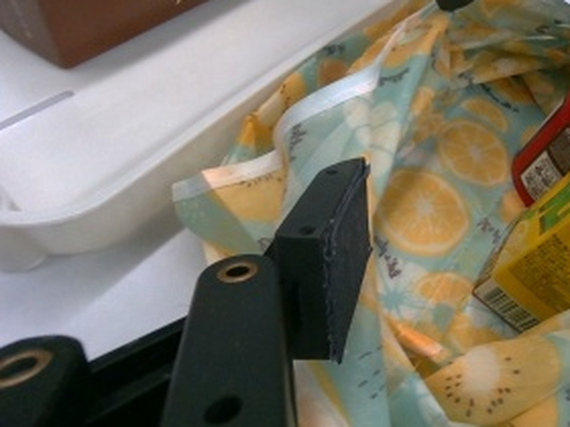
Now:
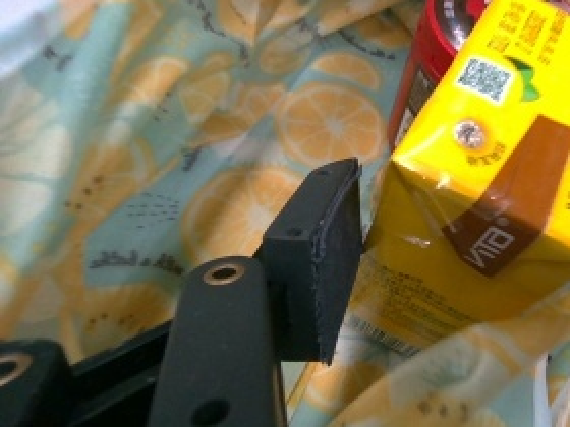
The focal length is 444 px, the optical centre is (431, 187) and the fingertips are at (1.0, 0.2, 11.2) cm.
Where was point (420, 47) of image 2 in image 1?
[567, 112]
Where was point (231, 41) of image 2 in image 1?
[445, 81]
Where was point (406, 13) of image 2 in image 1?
[533, 79]
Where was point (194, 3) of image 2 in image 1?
[432, 52]
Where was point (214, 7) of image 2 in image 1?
[437, 55]
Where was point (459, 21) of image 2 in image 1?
out of view
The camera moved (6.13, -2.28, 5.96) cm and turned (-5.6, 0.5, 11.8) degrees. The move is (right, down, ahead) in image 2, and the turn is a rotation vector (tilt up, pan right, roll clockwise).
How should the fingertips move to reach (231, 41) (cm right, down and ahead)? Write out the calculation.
In image 1: (445, 81)
Lens distortion: small
Without the rotation = (445, 81) rotated by (5.6, -0.5, -11.8) degrees = (414, 34)
Parallax in x = 414 − 231 = 183 px
Pixels from centre = 414 − 431 = -17 px
Depth = (focal length × move right − pixels from centre × move ahead) ÷ parallax = (444 × 6.13 − (-17) × 5.96) ÷ 183 = (2721.72 − (-101.32)) ÷ 183 = 2823.04 ÷ 183 = 15.4 cm
Right of the camera = (x − centre x) × depth ÷ focal length = (231 − 431) × 15.4 ÷ 444 = -6.9 cm
Down from the camera = (y − centre y) × depth ÷ focal length = (41 − 187) × 15.4 ÷ 444 = -5.1 cm
Offset = (right, down, depth) − fingertips = (-6.9, -5.1, 15.4) − (1.0, 0.2, 11.2) = (-7.9, -5.3, 4.2) cm
Between the fingers? no
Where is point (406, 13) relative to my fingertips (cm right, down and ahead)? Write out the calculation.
In image 1: (533, 79)
Lens distortion: small
Without the rotation = (533, 79) rotated by (5.6, -0.5, -11.8) degrees = (503, 13)
Parallax in x = 503 − 406 = 97 px
Pixels from centre = 503 − 431 = 72 px
Depth = (focal length × move right − pixels from centre × move ahead) ÷ parallax = (444 × 6.13 − 72 × 5.96) ÷ 97 = (2721.72 − 429.12) ÷ 97 = 2292.6 ÷ 97 = 23.6 cm
Right of the camera = (x − centre x) × depth ÷ focal length = (406 − 431) × 23.6 ÷ 444 = -1.3 cm
Down from the camera = (y − centre y) × depth ÷ focal length = (13 − 187) × 23.6 ÷ 444 = -9.2 cm
Offset = (right, down, depth) − fingertips = (-1.3, -9.2, 23.6) − (1.0, 0.2, 11.2) = (-2.3, -9.4, 12.4) cm
Between the fingers? no
